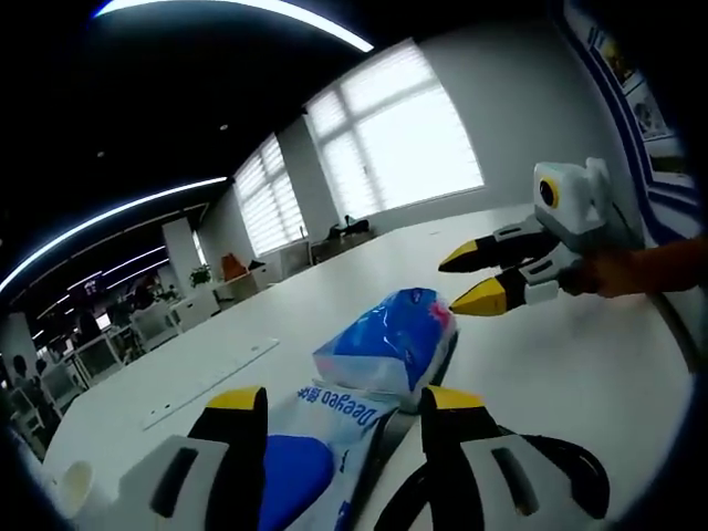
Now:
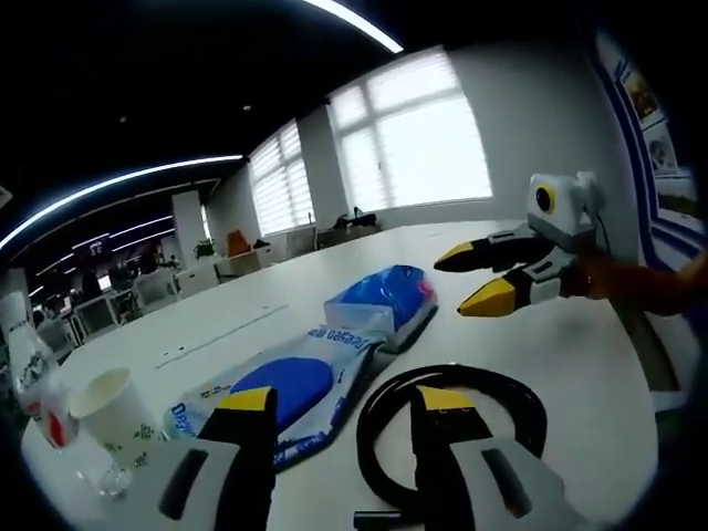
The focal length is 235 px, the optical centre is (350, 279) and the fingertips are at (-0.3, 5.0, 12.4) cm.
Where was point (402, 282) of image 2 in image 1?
[410, 312]
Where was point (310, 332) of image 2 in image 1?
[300, 392]
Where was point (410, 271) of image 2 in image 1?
[420, 294]
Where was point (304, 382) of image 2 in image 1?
[297, 470]
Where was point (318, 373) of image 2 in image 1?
[313, 457]
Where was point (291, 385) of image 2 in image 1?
[281, 476]
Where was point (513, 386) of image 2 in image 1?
[562, 448]
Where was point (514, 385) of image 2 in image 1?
[564, 447]
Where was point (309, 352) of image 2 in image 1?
[300, 425]
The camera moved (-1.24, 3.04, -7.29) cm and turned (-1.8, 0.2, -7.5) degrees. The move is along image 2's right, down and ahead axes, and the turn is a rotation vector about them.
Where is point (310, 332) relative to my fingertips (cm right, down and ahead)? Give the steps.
Match in image 1: (300, 392)
Lens distortion: too large to triangulate
Estimated depth ≈ 28.1 cm
Right of the camera ≈ -4.9 cm
Down from the camera ≈ 6.5 cm
From the fingertips = (right, down, depth) − fingertips = (-4.9, 6.5, 28.1) − (-0.3, 5.0, 12.4) = (-4.6, 1.5, 15.7) cm
Would the fingertips close on that exact spot? no
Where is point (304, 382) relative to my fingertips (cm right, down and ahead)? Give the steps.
Match in image 1: (297, 470)
Lens distortion: too large to triangulate
Estimated depth ≈ 19.6 cm
Right of the camera ≈ -4.1 cm
Down from the camera ≈ 9.3 cm
From the fingertips = (right, down, depth) − fingertips = (-4.1, 9.3, 19.6) − (-0.3, 5.0, 12.4) = (-3.8, 4.3, 7.2) cm
Would the fingertips close on that exact spot? no
